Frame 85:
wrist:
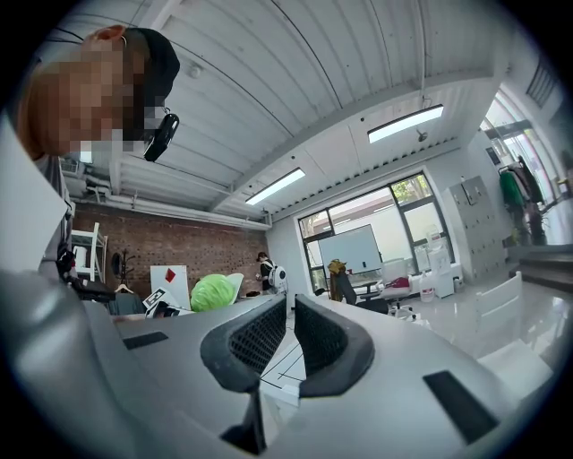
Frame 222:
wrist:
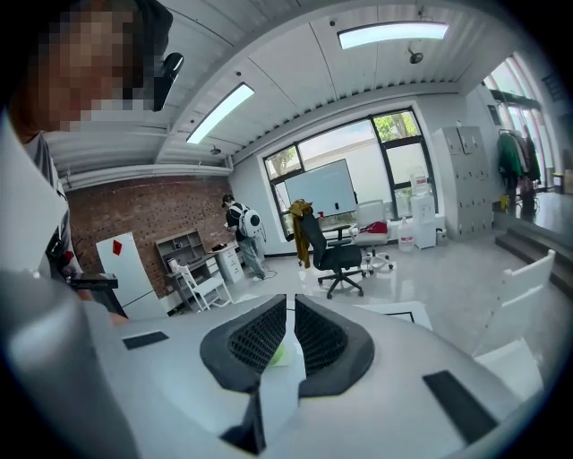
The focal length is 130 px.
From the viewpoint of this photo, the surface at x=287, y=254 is 3.3 metres away.
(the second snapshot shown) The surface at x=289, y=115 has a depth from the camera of 2.1 metres.
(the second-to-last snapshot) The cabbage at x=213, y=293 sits 0.2 metres from the camera.
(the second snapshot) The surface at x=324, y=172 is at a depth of 2.1 metres.
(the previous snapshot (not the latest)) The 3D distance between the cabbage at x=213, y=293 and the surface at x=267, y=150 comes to 2.0 metres.
